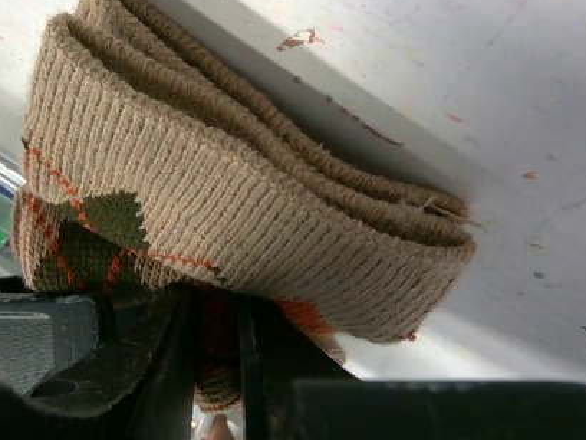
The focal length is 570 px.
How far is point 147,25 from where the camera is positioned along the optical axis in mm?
86

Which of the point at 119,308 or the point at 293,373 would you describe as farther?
the point at 119,308

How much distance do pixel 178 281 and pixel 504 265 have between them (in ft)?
0.21

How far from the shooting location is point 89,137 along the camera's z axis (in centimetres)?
8.9

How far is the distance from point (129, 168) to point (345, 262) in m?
0.04

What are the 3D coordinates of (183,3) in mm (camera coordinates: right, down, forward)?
(-16, -32, 82)

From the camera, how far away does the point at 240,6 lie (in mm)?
76

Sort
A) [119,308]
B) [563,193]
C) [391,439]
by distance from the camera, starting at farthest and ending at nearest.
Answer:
[119,308] → [563,193] → [391,439]

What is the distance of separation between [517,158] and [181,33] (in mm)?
52

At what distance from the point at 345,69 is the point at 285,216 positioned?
0.02 m

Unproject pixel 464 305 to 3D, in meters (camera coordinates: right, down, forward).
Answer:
(0.036, 0.018, 0.123)

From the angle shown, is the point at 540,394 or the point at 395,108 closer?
the point at 540,394

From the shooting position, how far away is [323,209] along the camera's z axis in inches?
3.37

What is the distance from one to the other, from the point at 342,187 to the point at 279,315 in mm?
31

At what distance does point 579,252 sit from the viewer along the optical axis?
8.4 centimetres

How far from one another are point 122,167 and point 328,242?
0.04 metres

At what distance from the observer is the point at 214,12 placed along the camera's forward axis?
0.262 feet

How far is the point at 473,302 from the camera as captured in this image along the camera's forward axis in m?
0.12

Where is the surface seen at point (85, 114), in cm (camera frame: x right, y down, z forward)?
(-3.3, -1.7, 8.6)

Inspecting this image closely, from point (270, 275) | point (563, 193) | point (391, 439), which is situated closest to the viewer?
point (391, 439)

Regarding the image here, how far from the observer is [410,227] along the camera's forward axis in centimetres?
8.8

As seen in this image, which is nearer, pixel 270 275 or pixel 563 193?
pixel 563 193

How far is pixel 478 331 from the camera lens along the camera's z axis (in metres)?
0.13
